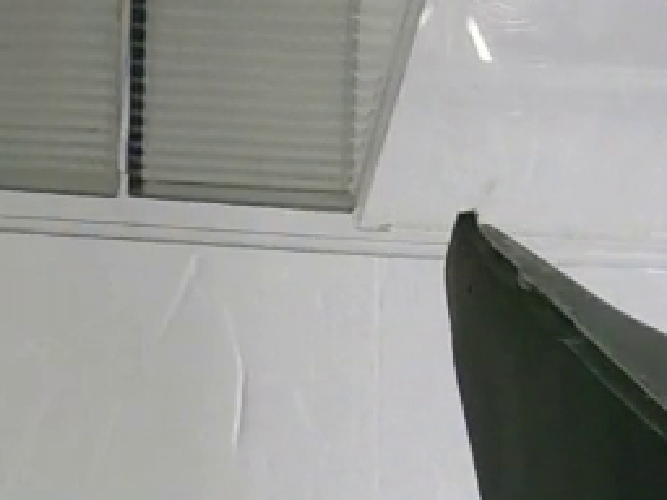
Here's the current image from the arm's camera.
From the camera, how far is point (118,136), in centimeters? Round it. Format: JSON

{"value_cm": 23}

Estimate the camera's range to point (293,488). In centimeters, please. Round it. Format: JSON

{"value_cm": 57}

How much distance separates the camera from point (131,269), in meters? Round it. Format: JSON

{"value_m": 0.58}

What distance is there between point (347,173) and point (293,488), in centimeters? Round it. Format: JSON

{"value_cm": 36}

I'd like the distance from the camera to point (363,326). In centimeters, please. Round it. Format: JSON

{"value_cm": 60}

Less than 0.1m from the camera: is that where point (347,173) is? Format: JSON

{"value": false}

